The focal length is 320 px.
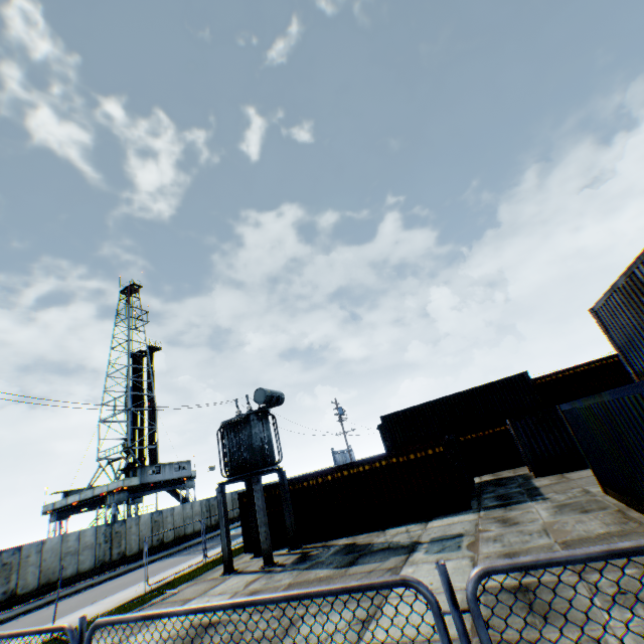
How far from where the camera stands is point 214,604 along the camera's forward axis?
9.01ft

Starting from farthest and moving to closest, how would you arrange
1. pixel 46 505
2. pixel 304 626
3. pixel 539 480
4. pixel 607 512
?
pixel 46 505 → pixel 539 480 → pixel 607 512 → pixel 304 626

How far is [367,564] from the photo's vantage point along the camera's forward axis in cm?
1025

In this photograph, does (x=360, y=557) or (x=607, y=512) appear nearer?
(x=607, y=512)

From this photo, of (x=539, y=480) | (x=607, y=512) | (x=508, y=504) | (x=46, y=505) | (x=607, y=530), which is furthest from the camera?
(x=46, y=505)

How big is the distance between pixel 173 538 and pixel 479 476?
28.5 m

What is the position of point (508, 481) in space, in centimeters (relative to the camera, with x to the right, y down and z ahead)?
(1027, 878, 1772)

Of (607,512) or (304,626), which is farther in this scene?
(607,512)

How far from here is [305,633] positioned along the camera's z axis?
6836 millimetres

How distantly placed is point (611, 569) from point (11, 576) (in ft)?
103

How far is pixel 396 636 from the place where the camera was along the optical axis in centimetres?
581

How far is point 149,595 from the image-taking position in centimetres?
1399

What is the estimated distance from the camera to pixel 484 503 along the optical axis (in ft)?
46.3

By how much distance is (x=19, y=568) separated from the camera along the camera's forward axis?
2111 centimetres

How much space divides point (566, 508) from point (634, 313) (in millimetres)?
6520

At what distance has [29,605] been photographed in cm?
1962

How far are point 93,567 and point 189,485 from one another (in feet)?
52.6

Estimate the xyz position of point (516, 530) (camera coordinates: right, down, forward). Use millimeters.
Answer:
(5806, 6226, 9602)

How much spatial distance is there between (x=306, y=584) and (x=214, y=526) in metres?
31.5

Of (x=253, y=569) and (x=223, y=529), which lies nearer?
(x=253, y=569)

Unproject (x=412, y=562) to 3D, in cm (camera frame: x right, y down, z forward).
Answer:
(260, 695, 928)

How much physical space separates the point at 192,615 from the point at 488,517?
409 inches

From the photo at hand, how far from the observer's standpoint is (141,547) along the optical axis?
28094 mm
